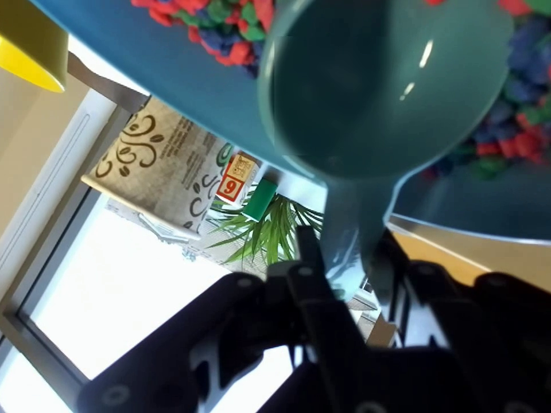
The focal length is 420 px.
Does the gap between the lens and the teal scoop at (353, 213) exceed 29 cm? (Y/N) N
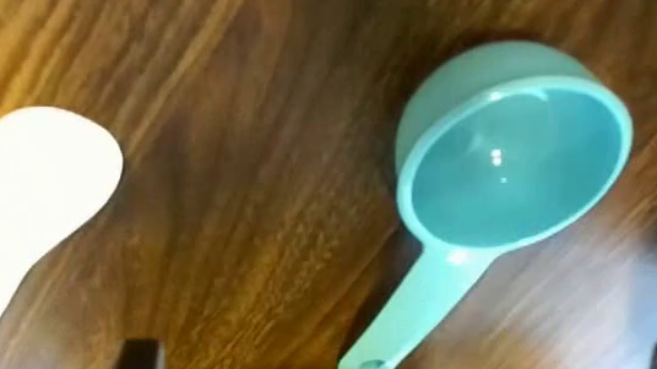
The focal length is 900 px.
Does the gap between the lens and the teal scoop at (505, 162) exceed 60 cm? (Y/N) N
